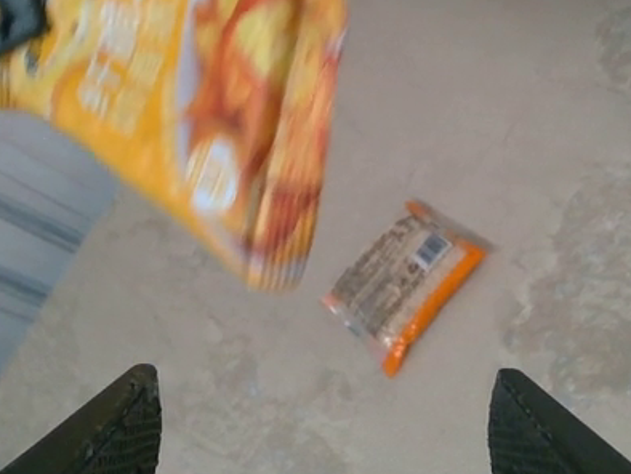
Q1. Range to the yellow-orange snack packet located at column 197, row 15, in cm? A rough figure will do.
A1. 17 cm

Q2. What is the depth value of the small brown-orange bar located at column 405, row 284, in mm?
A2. 419 mm

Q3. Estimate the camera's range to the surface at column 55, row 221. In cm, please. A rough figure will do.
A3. 75 cm

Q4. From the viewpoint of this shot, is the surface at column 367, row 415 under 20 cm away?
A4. No

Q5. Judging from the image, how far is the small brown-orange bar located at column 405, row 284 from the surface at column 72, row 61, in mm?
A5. 272 mm

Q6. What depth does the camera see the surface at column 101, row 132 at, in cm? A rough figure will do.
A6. 20 cm

